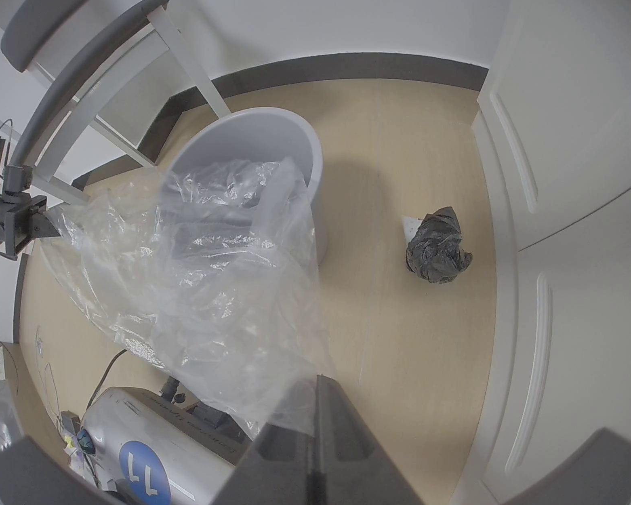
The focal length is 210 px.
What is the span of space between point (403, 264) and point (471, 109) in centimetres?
54.5

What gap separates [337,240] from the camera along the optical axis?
0.427 metres

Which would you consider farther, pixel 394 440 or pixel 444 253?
pixel 394 440

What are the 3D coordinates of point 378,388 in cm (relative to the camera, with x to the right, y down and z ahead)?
(11.9, 24.8, 33.1)

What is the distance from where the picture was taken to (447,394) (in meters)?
0.301

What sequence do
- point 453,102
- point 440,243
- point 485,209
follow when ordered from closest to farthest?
point 440,243, point 485,209, point 453,102

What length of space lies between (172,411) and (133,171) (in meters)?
0.943

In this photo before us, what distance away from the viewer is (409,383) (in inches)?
12.72

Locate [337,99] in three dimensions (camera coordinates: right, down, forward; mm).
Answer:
(65, -459, 554)

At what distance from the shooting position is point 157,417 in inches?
7.02

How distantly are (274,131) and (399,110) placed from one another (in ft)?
1.442

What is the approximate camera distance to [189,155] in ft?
0.862

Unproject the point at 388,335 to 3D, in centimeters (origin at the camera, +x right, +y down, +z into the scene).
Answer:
(13.7, 15.1, 35.7)

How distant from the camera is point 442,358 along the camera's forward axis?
1.067 feet

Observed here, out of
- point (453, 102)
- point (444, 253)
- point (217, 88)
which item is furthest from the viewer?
point (217, 88)

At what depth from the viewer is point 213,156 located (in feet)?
0.949

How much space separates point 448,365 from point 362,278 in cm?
23.7

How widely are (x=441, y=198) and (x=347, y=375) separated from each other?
16.32 inches

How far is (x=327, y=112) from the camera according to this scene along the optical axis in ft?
1.779

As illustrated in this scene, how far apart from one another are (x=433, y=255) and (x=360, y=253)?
0.164m

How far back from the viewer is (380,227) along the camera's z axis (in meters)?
0.419

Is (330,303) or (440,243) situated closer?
(440,243)
